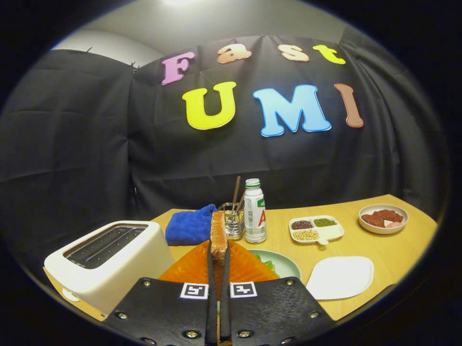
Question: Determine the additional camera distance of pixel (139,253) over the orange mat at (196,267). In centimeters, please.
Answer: 5.3 cm

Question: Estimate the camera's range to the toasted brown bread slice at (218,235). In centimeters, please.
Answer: 13.4 cm

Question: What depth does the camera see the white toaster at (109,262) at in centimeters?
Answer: 10.1 cm

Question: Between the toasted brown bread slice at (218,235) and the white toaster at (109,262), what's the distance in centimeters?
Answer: 12.7 cm

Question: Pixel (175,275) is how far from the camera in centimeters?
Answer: 7.3 cm

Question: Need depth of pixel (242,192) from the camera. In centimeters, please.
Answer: 77.5 cm

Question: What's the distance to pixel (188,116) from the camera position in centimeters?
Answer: 79.5 cm

